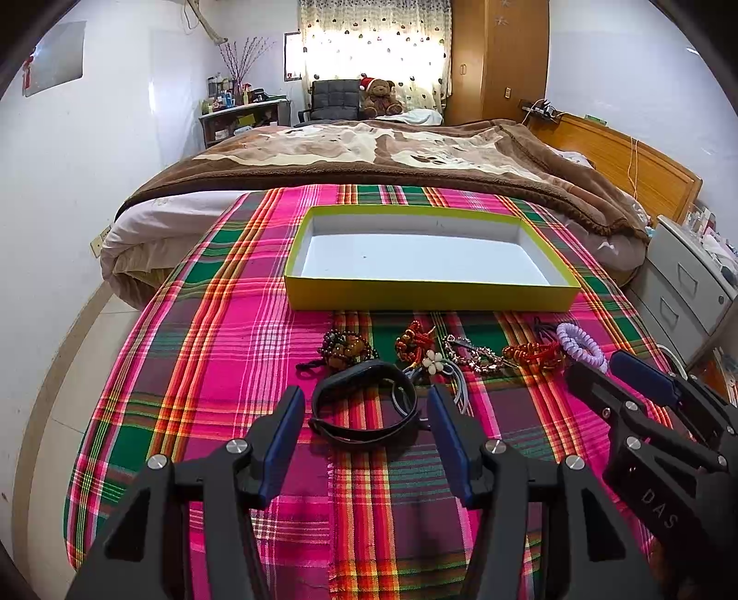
Given 6 centimeters, is the spot at x=393, y=458 nearer the camera than that?

nope

what is distance of the spot at x=549, y=299 to the camera
Measure in centimetres. A rough figure will do.

Approximately 23 centimeters.

Distance of the spot at x=229, y=469 relative to the spot at x=519, y=197 in centimetres? A rough figure will do.

Around 73 centimeters, point to point.

Give me the range from the camera to the spot at x=229, y=469. Measure in centimetres. A rough figure will do.

Somewhere near 6 centimeters.

